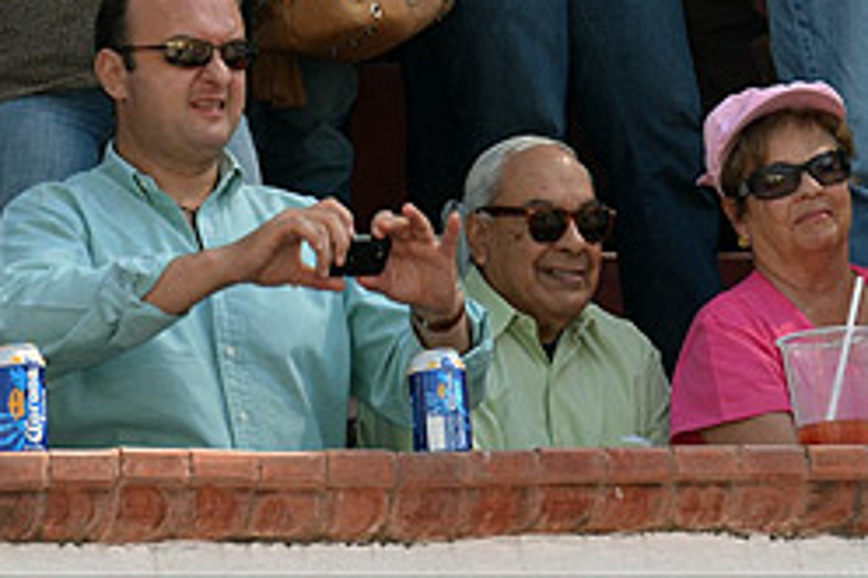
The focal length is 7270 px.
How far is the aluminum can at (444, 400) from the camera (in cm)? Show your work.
Edges: (434, 349), (444, 452)
Physical size ~ 15.4 cm
Apparent size = sqrt((444 - 434)**2 + (452 - 349)**2) = 103 px
Distance from the camera = focal length * physical size / apparent size = 7270 * 15.4 / 103 = 1087.0 cm
